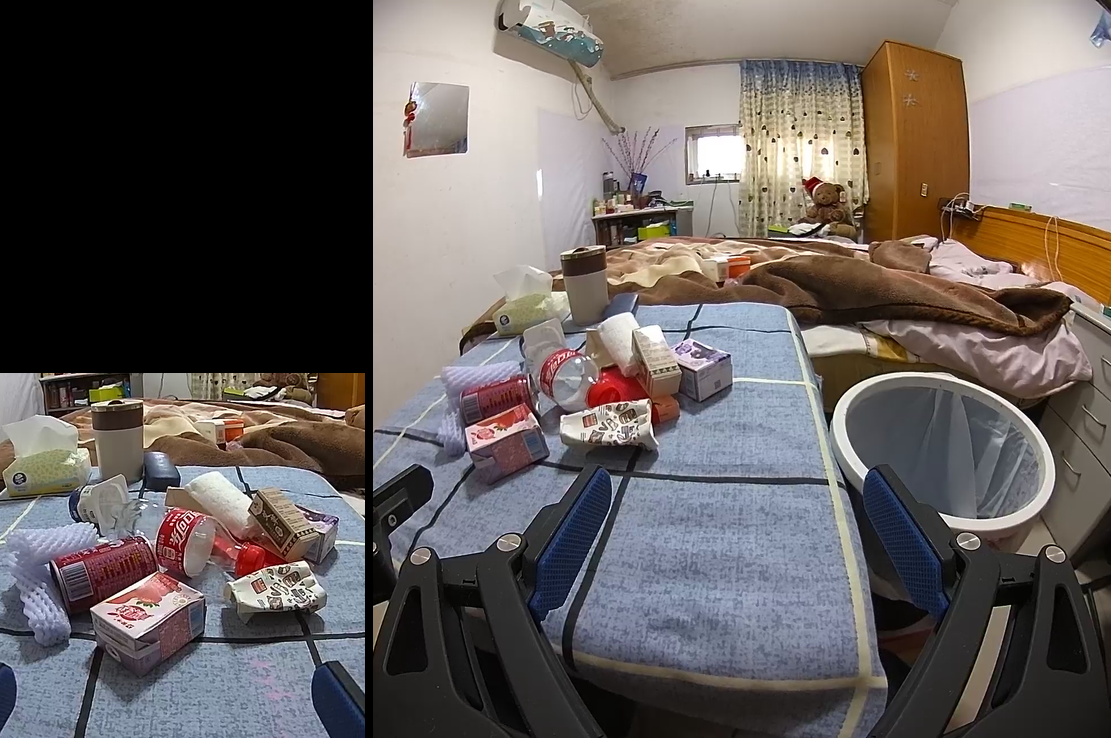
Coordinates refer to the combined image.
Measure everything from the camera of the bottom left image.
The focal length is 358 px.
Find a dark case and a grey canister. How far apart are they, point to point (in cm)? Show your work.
Dark case: pixel (160, 469), depth ≈ 55.5 cm
Grey canister: pixel (116, 440), depth ≈ 53.2 cm
Difference across the image ≈ 8.0 cm
Depth difference = 55.5 − 53.2 = 2.3 cm
Distance = √(difference across the image² + depth difference²) = √(8.0² + 2.3²) = 8.3 cm
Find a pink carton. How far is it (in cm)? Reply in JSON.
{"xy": [146, 627], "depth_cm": 22.7}
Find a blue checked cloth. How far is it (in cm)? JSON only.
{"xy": [168, 718], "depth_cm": 20.4}
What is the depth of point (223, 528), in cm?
36.8
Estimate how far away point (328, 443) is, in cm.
79.8
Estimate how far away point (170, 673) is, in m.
0.236
